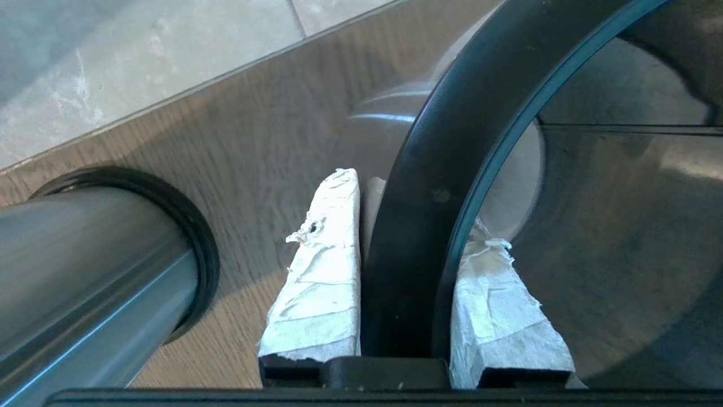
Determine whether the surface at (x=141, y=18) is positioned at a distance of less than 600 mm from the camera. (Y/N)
Y

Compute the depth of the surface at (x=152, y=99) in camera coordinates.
around 435 mm

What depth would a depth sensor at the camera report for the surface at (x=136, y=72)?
around 428 mm

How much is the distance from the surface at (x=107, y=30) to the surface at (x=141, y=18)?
around 40 mm

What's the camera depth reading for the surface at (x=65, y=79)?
around 418 mm

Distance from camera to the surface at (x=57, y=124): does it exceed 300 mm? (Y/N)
Y

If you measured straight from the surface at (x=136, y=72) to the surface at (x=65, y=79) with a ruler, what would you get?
around 78 mm

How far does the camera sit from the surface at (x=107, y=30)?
around 418 mm

